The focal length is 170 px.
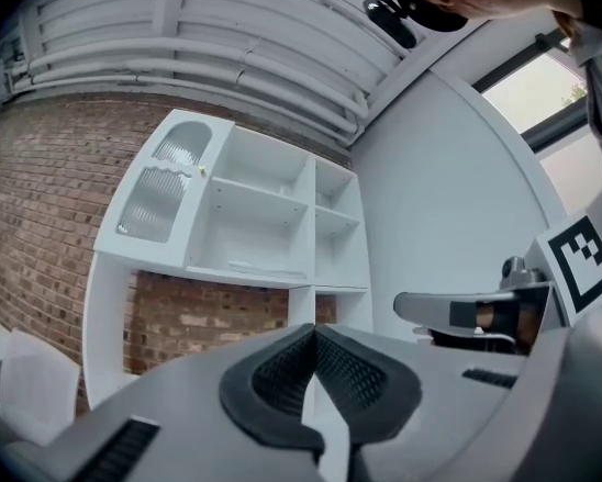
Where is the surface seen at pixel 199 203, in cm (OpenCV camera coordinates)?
(-31.6, -11.7, 47.6)

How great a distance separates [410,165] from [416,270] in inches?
27.81

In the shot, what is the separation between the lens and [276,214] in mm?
755

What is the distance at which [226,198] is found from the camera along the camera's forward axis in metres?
0.637

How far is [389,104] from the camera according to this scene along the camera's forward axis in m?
1.171

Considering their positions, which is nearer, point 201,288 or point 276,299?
point 201,288

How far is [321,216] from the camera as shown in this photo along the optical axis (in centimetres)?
76.4

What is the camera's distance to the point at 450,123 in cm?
66.7

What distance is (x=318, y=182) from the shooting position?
975 mm

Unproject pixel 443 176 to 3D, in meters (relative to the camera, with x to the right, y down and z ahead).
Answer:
(0.795, -0.378, 0.722)

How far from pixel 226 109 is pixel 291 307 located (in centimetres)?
150.1

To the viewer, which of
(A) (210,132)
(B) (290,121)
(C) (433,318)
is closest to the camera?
(C) (433,318)

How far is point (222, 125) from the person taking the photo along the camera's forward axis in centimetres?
60.7

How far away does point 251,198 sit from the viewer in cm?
64.2

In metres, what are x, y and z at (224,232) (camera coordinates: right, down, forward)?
(-0.349, -0.041, 0.733)

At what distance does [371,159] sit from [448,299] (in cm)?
151.3

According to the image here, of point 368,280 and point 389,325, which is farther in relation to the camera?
point 389,325

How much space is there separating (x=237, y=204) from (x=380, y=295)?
3.215ft

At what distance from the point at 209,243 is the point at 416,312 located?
30.07 inches

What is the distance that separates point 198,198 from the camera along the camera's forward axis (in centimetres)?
47.8

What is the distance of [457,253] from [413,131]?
0.922 metres

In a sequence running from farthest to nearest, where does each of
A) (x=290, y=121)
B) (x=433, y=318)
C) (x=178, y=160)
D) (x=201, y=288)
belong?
(x=290, y=121) → (x=201, y=288) → (x=178, y=160) → (x=433, y=318)

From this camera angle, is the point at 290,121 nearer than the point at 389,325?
No
